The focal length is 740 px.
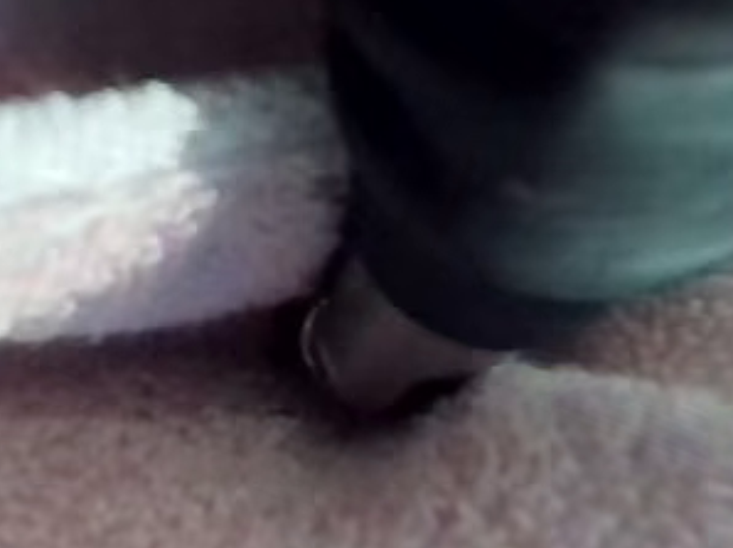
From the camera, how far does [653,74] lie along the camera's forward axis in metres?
0.075

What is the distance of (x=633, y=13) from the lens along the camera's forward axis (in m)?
0.071

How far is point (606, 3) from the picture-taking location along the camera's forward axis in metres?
0.071

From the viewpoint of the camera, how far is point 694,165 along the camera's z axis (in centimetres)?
8.5

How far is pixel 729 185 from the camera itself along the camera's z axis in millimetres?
88
